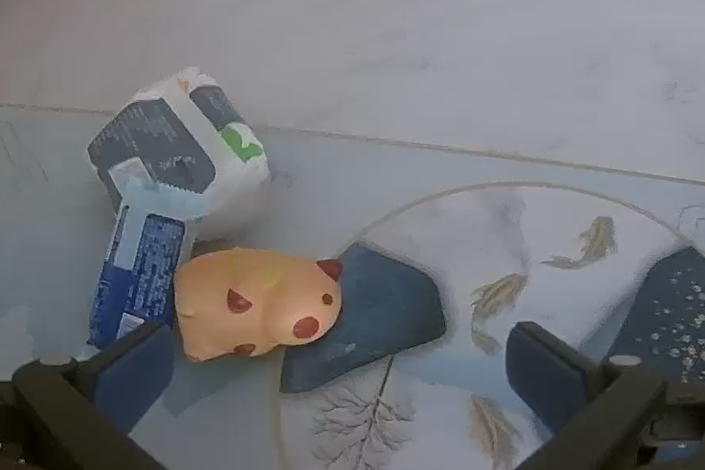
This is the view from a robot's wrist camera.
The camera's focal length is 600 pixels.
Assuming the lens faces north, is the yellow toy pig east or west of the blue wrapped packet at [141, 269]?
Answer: East.
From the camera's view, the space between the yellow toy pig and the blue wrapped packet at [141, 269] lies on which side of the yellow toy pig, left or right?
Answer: Left.
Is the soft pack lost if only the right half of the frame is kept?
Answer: Yes.
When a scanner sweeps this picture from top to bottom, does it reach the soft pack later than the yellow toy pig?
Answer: No.
